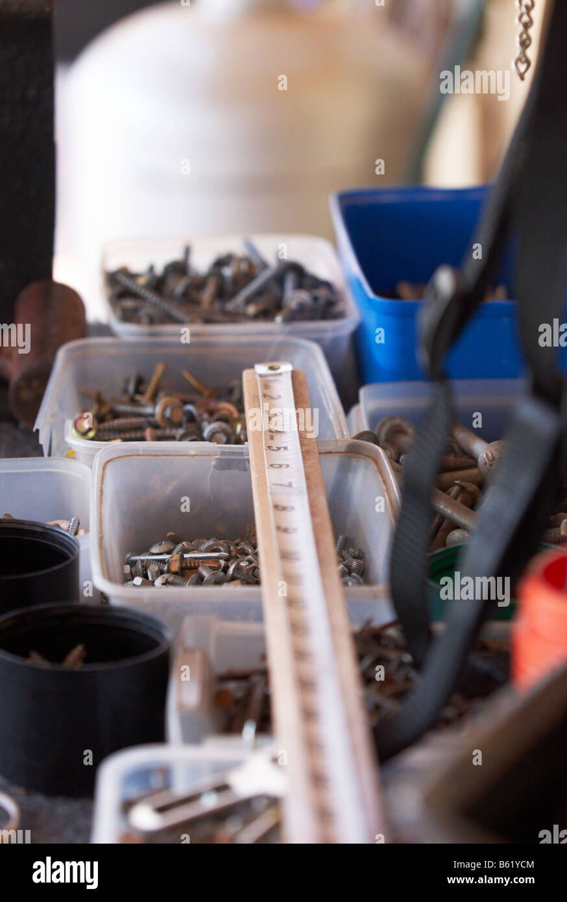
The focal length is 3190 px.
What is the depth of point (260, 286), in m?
1.560
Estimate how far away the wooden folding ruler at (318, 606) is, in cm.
117.3
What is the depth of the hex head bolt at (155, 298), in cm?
154.2
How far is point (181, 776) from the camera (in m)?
1.169
